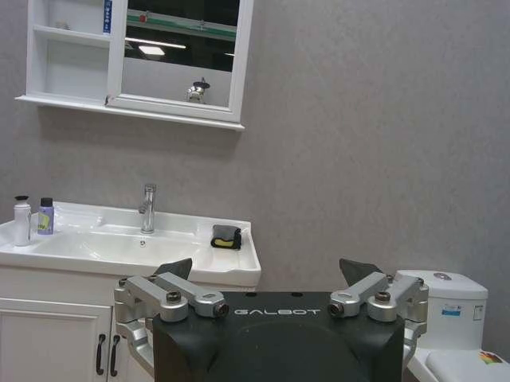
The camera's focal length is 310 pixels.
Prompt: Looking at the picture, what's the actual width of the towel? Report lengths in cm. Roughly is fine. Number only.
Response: 11

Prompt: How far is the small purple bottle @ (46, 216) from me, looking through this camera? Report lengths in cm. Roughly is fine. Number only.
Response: 102

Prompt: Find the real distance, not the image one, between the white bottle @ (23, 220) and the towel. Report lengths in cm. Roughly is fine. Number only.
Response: 63

